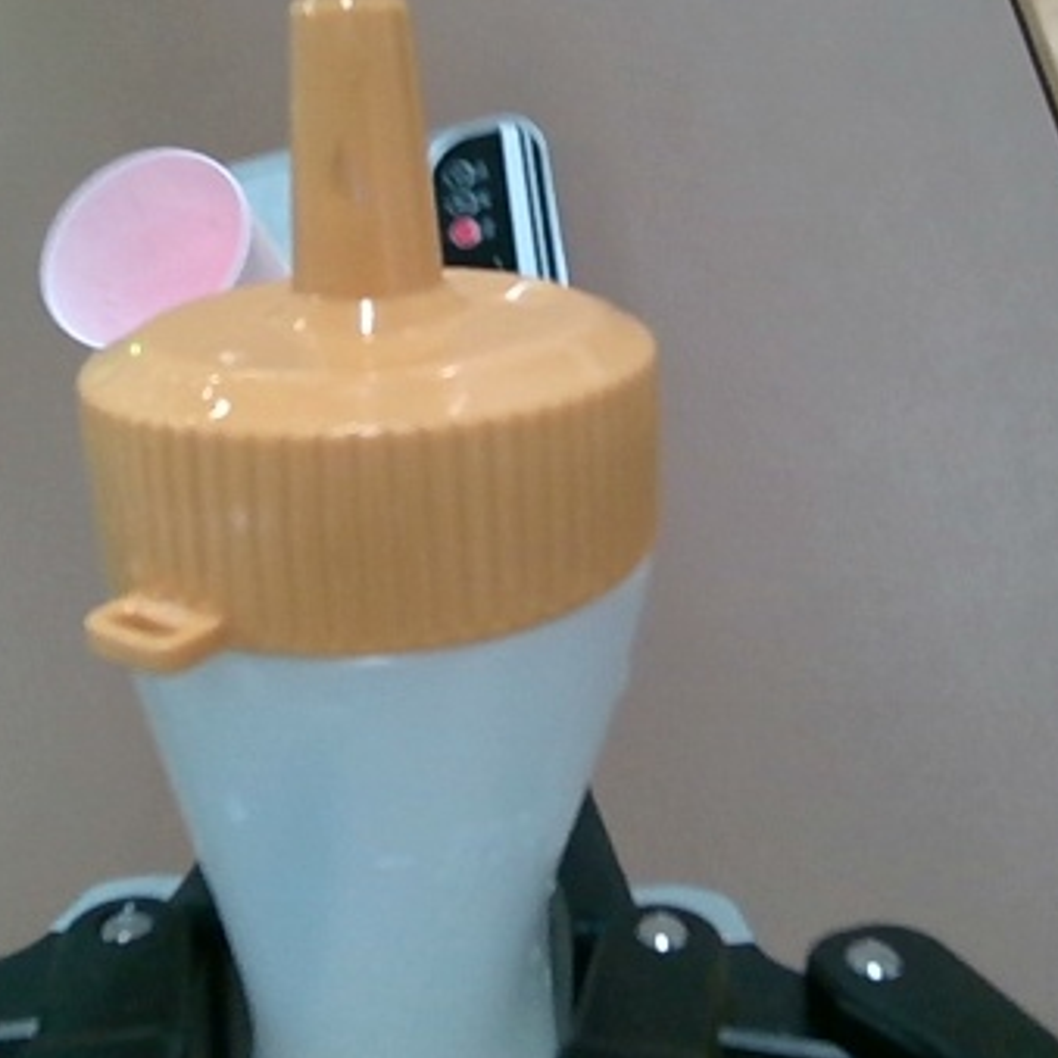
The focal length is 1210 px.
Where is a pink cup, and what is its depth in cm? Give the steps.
Location: (163, 232)
Endpoints: (43, 278), (247, 200)
Size in the image = √((247 − 43)² + (278 − 200)²) = 218 px
Actual size ≈ 7.7 cm
Depth = focal length × actual size ÷ size in the image = 1210 × 7.7 ÷ 218 = 42.7 cm
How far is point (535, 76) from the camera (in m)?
0.547
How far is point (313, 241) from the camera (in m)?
0.104
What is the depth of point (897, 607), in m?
0.418
